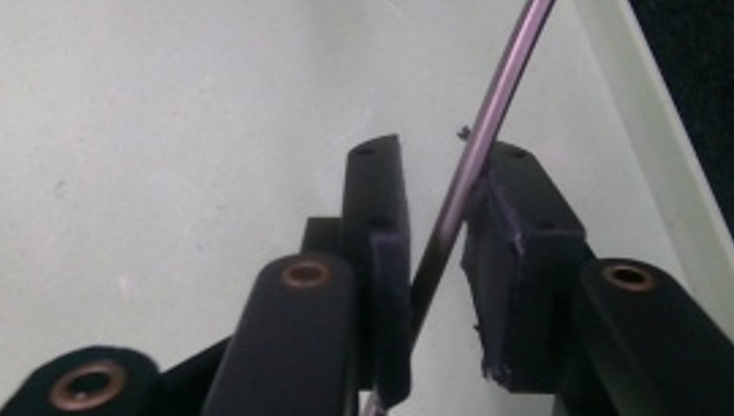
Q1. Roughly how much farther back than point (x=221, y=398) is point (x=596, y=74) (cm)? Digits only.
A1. 12.1

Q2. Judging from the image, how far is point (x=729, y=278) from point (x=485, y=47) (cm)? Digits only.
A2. 9.3

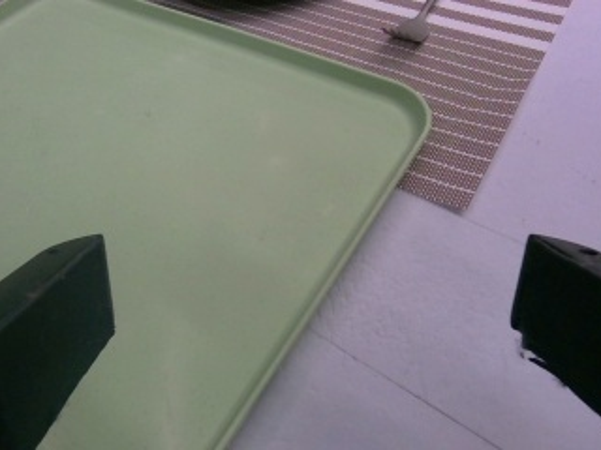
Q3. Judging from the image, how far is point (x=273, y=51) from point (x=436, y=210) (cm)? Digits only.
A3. 15.8

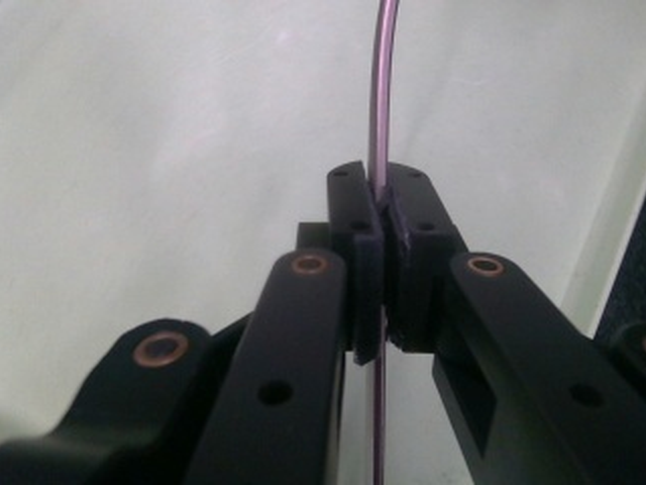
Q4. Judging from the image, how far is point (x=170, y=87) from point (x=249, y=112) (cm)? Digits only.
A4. 3.1

